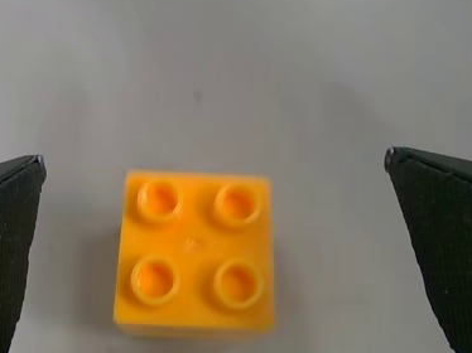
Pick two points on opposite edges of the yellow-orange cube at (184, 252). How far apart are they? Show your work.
True size ≈ 3.3 cm
Endpoints: (119, 252), (273, 252)
Size in the image = 273 − 119 = 154 px
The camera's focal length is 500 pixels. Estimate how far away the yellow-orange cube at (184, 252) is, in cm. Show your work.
Distance = focal length × true size / size in the image = 500 × 3.3 / 154 = 10.7 cm
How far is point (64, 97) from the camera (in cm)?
15.6
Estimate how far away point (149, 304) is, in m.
0.102
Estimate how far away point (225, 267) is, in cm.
10.3
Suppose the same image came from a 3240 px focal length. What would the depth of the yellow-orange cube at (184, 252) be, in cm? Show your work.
Distance = focal length × true size / size in the image = 3240 × 3.3 / 154 = 69.4 cm
